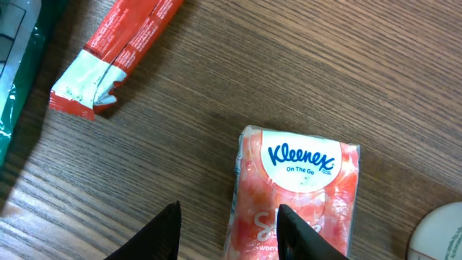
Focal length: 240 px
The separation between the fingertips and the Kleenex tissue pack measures 0.032 m.
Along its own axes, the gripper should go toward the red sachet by 0.055 m to the left and 0.059 m up.
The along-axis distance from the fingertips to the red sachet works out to 0.046 m.
